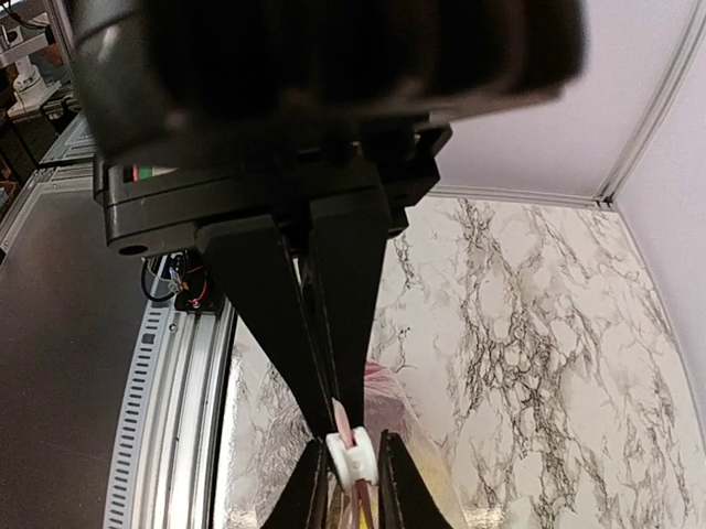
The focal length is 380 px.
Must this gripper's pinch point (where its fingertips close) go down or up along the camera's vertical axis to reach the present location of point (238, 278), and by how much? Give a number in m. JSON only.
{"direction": "up", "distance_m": 0.048}

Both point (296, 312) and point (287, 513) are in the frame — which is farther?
point (296, 312)

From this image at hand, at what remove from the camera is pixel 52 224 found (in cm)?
58.1

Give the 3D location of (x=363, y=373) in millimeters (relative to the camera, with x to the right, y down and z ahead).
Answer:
(5, 30, 99)

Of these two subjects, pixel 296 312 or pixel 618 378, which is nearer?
pixel 296 312

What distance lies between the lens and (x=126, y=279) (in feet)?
1.695

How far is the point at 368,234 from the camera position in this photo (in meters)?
0.092

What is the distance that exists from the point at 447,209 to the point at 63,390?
653 mm

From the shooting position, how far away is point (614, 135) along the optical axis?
1.912 ft

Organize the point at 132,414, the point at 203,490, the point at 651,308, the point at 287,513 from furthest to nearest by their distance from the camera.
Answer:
the point at 651,308 > the point at 132,414 > the point at 203,490 > the point at 287,513

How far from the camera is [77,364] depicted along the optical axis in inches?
16.92

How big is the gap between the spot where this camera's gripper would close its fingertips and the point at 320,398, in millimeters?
17

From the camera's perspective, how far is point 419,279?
53.3 cm

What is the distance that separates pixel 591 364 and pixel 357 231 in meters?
0.526

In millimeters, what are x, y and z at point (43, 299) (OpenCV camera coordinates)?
(-491, 62, 486)

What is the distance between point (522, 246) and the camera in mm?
575

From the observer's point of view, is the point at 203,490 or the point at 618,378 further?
the point at 618,378

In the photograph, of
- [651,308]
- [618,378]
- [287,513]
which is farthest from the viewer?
[651,308]

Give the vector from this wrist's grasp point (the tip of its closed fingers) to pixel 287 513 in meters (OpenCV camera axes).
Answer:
(-0.012, -0.005, -0.033)

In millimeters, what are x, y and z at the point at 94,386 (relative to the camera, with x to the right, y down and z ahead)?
(-333, 167, 414)

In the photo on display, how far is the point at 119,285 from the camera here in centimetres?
50.9

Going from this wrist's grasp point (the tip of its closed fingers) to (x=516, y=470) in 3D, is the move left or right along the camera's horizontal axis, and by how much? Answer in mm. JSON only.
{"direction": "right", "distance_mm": 204}

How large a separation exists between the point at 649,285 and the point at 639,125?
311 mm

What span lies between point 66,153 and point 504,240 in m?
0.961

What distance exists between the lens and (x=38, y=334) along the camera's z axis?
44.8cm

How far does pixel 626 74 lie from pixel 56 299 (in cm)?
103.3

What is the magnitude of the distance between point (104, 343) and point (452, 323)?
484 mm
